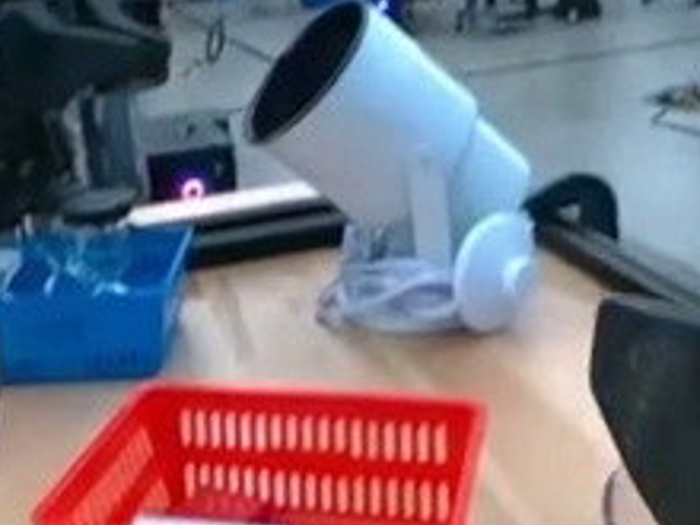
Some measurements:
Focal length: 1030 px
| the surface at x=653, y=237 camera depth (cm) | 322.2 |
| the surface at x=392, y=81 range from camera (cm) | 58.3 |
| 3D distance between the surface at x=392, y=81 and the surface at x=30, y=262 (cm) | 24.3 |
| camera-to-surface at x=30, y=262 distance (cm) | 61.6 |
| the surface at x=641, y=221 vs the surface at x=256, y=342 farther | surface at x=641, y=221 |
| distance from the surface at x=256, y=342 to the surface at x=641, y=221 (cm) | 287.2 |
